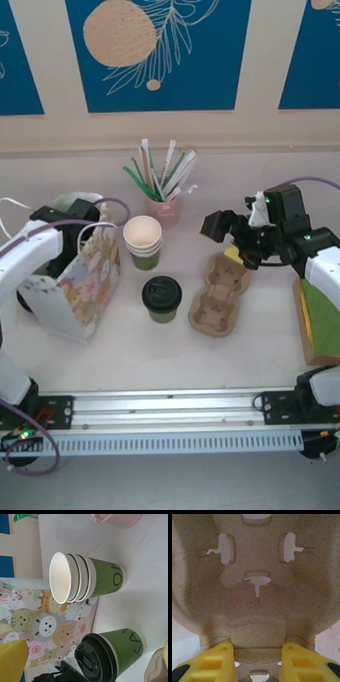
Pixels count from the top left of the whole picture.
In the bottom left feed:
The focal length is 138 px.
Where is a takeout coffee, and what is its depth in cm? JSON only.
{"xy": [112, 654], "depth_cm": 20.4}
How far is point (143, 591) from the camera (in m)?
0.270
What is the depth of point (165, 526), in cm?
22.8
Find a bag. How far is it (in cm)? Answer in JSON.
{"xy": [52, 622], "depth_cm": 31.1}
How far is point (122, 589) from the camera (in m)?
0.312
